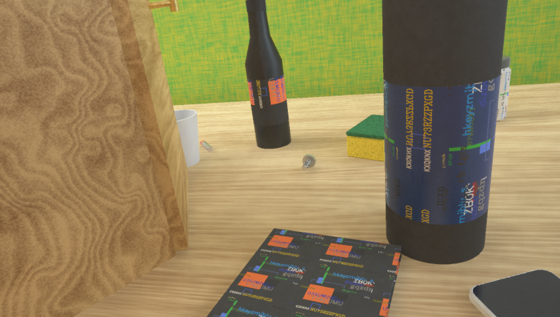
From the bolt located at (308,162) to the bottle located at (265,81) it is 5.9 inches.
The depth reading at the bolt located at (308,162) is 21.5 inches.
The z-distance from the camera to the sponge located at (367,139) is 21.6 inches.
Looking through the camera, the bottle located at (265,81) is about 23.8 inches away.
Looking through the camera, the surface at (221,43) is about 39.6 inches away.
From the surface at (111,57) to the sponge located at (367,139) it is 13.9 inches.
